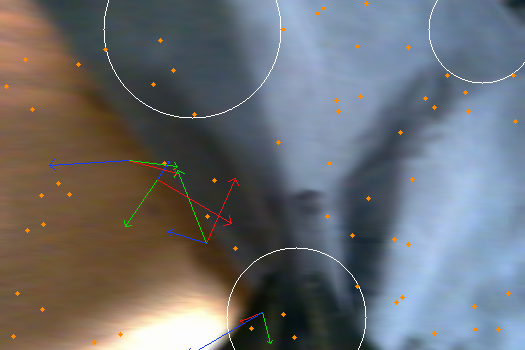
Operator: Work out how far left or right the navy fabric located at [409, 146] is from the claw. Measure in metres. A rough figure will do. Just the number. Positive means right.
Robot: 0.07
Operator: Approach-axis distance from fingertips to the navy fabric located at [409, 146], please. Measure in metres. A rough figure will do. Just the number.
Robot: 0.11
